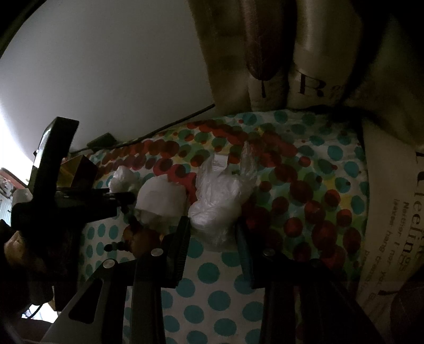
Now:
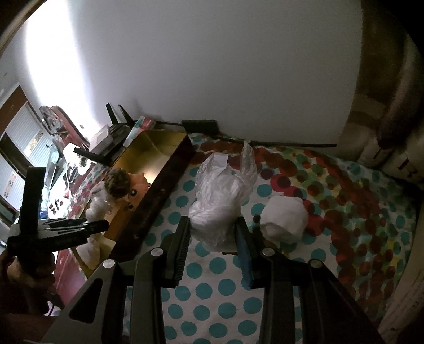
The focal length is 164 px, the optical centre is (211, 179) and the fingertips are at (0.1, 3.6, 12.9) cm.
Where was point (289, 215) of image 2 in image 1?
[151, 196]
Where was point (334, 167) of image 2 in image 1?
[222, 127]
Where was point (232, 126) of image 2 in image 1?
[122, 132]
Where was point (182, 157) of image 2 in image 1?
[87, 177]
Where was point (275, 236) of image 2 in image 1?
[153, 222]
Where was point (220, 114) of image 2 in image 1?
[109, 124]
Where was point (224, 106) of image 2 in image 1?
[108, 116]
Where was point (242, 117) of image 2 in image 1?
[123, 119]
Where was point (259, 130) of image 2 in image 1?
[143, 125]
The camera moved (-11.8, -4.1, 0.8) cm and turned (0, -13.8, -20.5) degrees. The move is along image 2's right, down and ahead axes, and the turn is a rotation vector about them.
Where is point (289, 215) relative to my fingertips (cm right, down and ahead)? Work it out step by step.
In image 1: (151, 196)
Lens distortion: too large to triangulate
Depth by eye ≈ 17.4 cm
Right of the camera ≈ 9.2 cm
Down from the camera ≈ 4.2 cm
From the fingertips = (right, down, depth) - fingertips = (9.2, 4.2, 17.4) - (0.1, 3.6, 12.9) = (9.1, 0.6, 4.5) cm
If I closed now, would that point be between the fingertips? no
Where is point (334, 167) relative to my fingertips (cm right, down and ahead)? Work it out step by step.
In image 1: (222, 127)
Lens distortion: too large to triangulate
Depth by eye ≈ 23.5 cm
Right of the camera ≈ 22.5 cm
Down from the camera ≈ -2.2 cm
From the fingertips = (right, down, depth) - fingertips = (22.5, -2.2, 23.5) - (0.1, 3.6, 12.9) = (22.4, -5.8, 10.6) cm
If I closed now, would that point be between the fingertips? no
